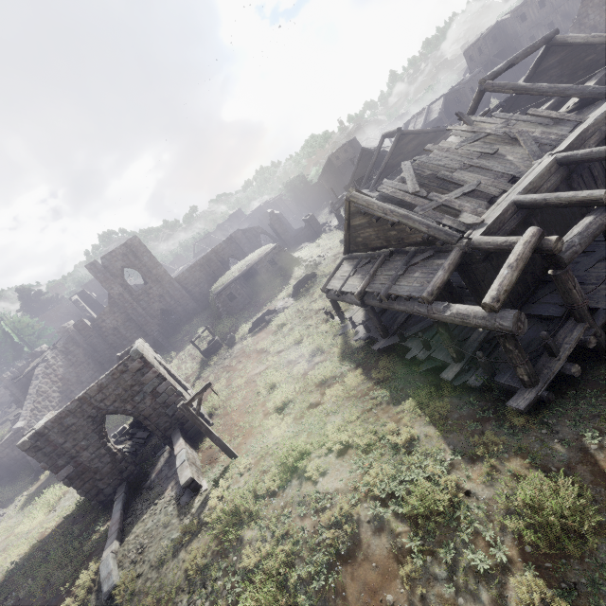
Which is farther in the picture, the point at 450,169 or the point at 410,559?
the point at 450,169

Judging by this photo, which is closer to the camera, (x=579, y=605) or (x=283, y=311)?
(x=579, y=605)

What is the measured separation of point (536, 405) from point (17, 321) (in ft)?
165

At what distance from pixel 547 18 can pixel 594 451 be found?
53.9m

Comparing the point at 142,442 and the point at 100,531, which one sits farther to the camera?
the point at 142,442

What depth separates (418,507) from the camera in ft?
22.6

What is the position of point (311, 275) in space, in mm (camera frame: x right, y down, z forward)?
(714, -2479, 26891)

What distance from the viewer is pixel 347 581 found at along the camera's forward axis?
6773 millimetres

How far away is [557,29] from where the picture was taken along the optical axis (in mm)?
15469

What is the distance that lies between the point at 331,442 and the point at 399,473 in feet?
9.14

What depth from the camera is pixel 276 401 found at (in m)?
14.6

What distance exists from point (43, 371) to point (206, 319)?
14.5 metres

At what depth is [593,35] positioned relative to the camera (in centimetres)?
1437

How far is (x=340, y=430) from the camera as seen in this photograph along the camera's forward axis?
434 inches

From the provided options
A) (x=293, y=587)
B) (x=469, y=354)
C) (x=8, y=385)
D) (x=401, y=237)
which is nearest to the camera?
(x=293, y=587)

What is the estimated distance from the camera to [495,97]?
4566 cm

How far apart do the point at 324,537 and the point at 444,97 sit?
156ft

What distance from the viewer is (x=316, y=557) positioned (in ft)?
24.4

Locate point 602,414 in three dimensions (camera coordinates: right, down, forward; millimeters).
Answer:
(6923, 2570, 7000)

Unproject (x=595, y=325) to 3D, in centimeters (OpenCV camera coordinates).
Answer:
(792, 60, 822)

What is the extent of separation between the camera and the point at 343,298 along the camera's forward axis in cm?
1596

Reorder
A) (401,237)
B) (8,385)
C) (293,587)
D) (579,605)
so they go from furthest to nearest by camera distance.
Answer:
(8,385) > (401,237) > (293,587) > (579,605)

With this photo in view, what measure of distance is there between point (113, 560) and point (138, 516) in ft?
6.58
